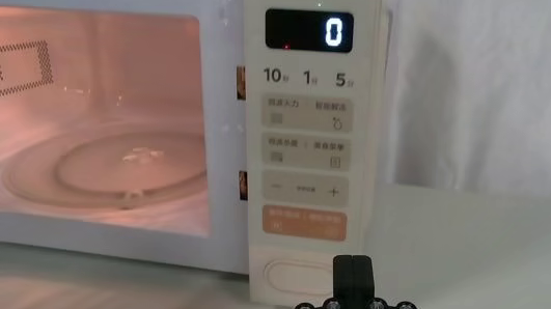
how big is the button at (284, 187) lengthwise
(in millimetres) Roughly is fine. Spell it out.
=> Fifty-six millimetres.
